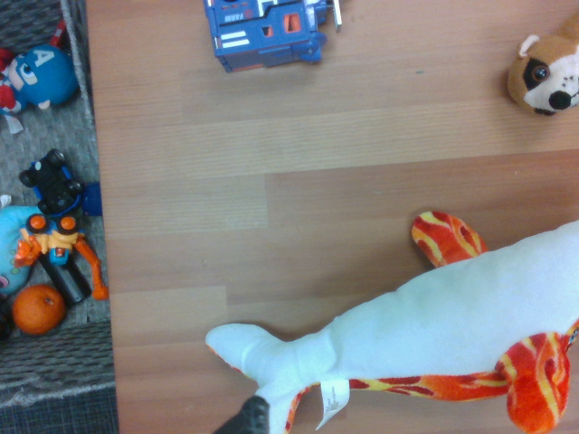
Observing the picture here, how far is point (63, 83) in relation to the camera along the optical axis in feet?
2.62

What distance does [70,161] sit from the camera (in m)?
0.85

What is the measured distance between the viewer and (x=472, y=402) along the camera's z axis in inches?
16.59

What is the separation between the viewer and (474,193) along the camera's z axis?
42.9cm

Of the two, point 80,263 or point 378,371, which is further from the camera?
point 80,263

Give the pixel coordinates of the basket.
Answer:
(62, 358)

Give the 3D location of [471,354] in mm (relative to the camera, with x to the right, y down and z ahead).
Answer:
(106, 79, 321)

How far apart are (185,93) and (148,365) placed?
0.716 ft

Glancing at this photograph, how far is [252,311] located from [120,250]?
116mm

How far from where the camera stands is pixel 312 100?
43.4 cm

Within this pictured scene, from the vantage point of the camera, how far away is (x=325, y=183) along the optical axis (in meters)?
0.43

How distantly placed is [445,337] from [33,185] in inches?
27.32

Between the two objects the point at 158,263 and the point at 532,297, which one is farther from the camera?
the point at 158,263

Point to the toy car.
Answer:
[267, 32]

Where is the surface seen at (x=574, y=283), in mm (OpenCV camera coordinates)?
(156, 36, 304)

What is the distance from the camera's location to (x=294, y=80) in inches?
17.14

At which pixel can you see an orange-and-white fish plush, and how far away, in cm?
(433, 334), 32.7 cm

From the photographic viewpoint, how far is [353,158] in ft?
1.42

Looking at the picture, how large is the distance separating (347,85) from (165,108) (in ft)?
0.48

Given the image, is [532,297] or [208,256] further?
[208,256]
